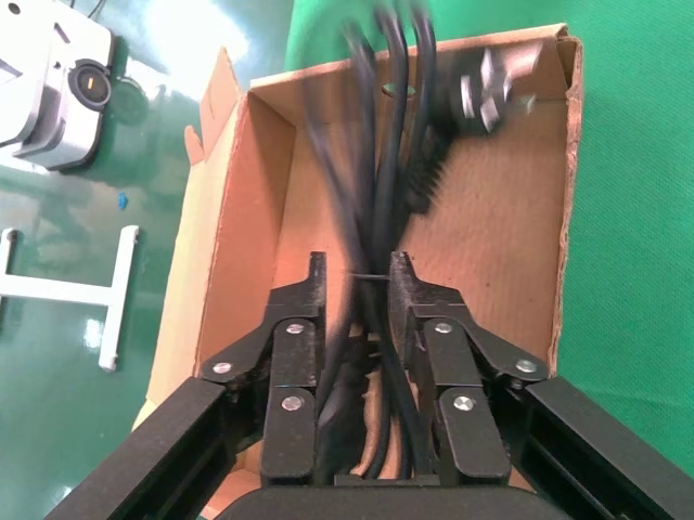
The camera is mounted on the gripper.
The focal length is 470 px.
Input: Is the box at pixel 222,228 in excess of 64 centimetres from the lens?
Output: No.
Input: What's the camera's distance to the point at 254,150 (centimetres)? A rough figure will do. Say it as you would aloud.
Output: Thirty centimetres.
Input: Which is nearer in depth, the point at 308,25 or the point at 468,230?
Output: The point at 468,230.
